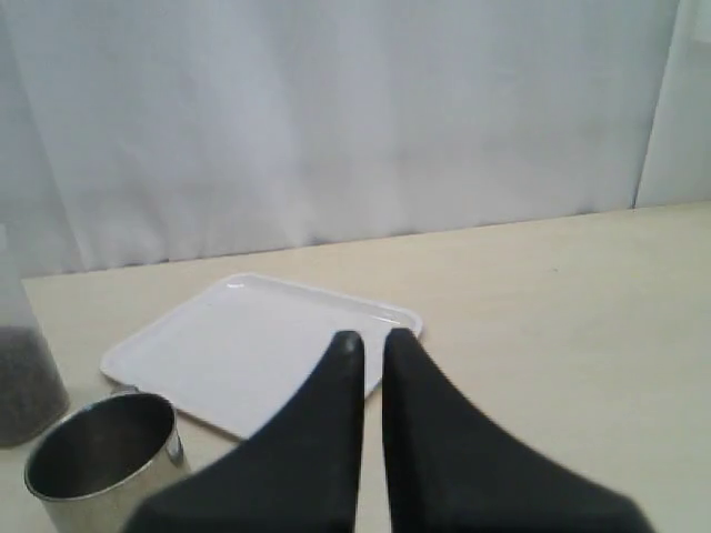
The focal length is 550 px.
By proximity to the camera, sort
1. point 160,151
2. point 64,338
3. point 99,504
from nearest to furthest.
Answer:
point 99,504 → point 64,338 → point 160,151

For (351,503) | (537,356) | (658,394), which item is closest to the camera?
(351,503)

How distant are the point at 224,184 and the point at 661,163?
0.537m

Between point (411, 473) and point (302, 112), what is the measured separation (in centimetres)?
61.1

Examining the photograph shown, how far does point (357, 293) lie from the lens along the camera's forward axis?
593 millimetres

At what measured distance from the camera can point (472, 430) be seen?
0.249ft

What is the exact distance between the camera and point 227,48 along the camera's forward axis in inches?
24.17

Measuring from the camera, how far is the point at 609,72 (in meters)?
0.621

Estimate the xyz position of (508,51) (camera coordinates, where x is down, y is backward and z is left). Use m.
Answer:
(-0.214, -0.612, -0.171)

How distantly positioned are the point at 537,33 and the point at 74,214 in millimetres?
602

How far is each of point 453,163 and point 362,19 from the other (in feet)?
0.653

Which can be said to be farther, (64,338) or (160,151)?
(160,151)

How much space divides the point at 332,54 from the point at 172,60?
0.180 m

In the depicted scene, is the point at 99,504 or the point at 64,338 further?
the point at 64,338

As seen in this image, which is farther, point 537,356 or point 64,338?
point 64,338

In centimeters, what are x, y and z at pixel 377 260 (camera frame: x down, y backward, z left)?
(1.9, -66.2, -2.8)

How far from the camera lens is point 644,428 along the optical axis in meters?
0.379

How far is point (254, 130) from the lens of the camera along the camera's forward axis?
657 millimetres

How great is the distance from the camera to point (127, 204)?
2.313ft

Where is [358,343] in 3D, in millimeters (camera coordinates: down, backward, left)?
(20, -110, -1)

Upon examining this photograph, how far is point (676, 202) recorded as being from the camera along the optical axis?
0.694 metres

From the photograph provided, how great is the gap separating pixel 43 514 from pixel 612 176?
0.666 meters

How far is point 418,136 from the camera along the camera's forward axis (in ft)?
2.156
